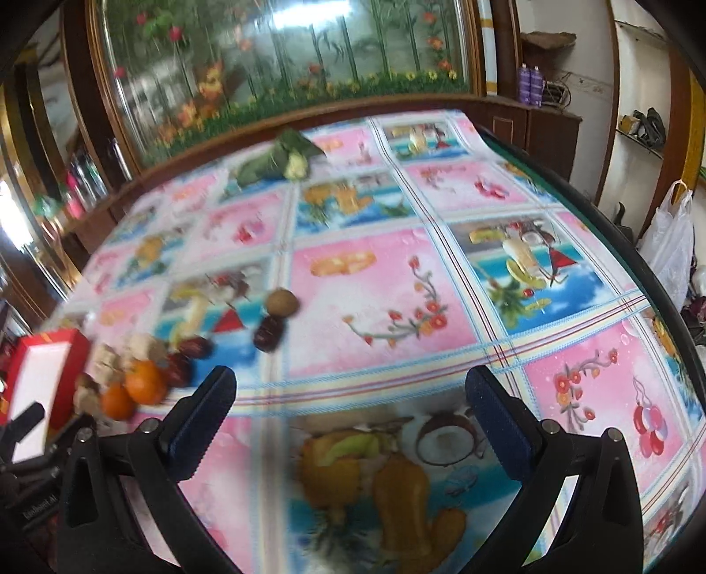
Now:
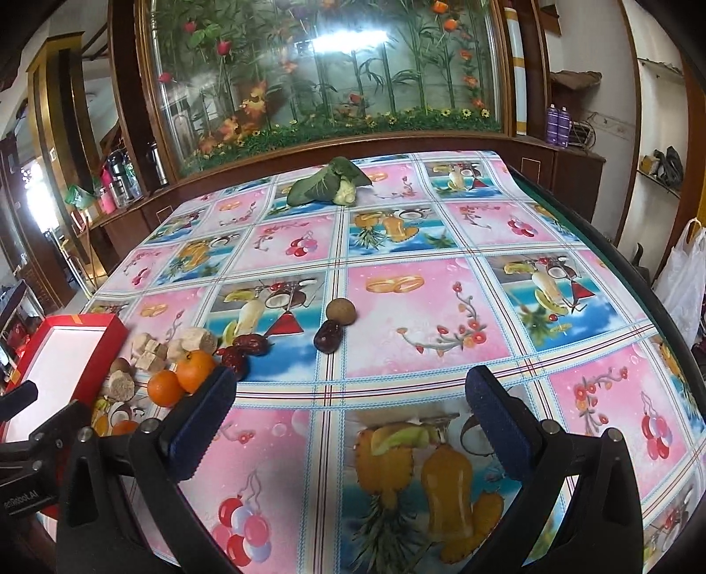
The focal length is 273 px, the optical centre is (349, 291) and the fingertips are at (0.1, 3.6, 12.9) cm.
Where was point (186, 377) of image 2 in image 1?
[136, 389]
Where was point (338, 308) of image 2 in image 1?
[276, 300]
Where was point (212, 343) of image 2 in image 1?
[159, 349]
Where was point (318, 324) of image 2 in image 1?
[259, 319]
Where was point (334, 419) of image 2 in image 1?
[276, 427]
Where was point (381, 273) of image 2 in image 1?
[328, 253]
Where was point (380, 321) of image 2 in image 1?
[325, 310]
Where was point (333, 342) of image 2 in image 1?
[271, 339]
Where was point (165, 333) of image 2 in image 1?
[123, 341]
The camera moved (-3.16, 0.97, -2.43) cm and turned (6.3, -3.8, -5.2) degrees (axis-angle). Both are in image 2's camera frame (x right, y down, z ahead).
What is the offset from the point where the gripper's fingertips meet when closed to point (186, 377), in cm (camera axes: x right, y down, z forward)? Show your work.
Same point in image 1: (136, 389)
Lens distortion: too large to triangulate
Depth ~ 16.7 cm
Right of the camera ~ -12.0 cm
Down from the camera ~ 6.3 cm
From the fingertips = (right, down, depth) - fingertips = (-12.0, 6.3, 16.7) - (0.1, 3.6, 12.9) = (-12.1, 2.7, 3.8) cm
Between the fingers? no
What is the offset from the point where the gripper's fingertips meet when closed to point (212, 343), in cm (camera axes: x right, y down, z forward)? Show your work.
Same point in image 1: (159, 349)
Lens distortion: too large to triangulate
Depth ~ 21.2 cm
Right of the camera ~ -11.9 cm
Down from the camera ~ 4.5 cm
From the fingertips = (right, down, depth) - fingertips = (-11.9, 4.5, 21.2) - (0.1, 3.6, 12.9) = (-12.0, 0.9, 8.3) cm
Between the fingers? no
